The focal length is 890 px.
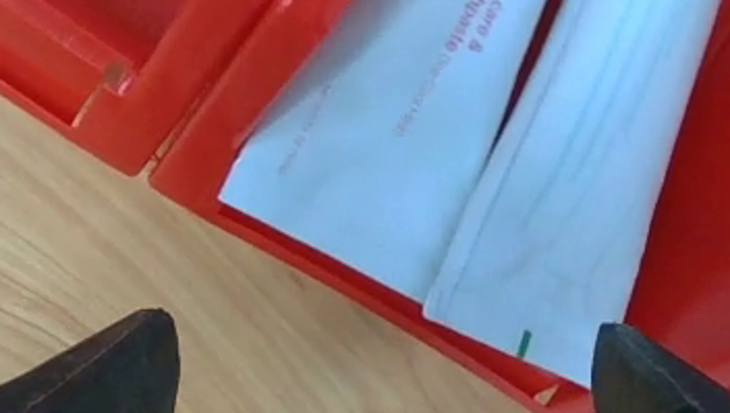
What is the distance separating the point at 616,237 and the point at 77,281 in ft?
0.412

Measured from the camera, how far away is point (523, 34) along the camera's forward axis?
0.183 meters

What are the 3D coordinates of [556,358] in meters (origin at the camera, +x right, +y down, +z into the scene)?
(0.042, 0.033, 0.190)

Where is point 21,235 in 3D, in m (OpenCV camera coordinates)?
(-0.079, 0.007, 0.211)

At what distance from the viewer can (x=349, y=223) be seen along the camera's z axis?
175mm

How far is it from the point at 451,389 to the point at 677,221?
0.074m

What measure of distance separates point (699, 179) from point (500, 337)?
0.262 ft

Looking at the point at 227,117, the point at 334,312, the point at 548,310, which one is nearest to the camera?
the point at 227,117

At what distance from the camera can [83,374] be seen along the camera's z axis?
0.378 feet

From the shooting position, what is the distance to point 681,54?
0.630ft

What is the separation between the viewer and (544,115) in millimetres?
185

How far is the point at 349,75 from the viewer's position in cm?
17.1

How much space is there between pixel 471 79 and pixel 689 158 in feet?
0.284

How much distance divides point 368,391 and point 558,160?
0.279 feet

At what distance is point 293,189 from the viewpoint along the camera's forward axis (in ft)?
0.558

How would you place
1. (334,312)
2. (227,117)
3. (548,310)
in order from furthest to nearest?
(334,312), (548,310), (227,117)

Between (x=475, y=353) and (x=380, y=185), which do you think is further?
(x=475, y=353)

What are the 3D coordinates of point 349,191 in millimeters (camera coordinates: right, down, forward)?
(-3, -3, 174)

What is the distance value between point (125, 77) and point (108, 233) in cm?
6.0

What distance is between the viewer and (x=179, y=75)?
15.7 centimetres

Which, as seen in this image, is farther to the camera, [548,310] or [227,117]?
[548,310]

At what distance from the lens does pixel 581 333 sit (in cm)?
19.1
